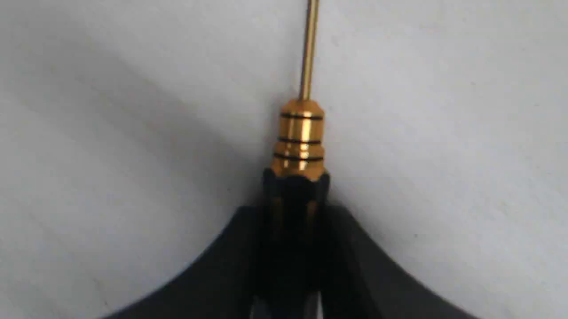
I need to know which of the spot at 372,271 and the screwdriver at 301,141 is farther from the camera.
screwdriver at 301,141

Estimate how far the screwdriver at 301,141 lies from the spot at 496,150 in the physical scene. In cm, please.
6.1

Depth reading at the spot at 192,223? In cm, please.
11.8

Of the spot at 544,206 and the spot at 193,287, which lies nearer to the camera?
spot at 193,287

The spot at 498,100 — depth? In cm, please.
11.8

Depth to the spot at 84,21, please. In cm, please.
10.7

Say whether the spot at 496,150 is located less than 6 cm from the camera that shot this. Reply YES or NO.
NO.

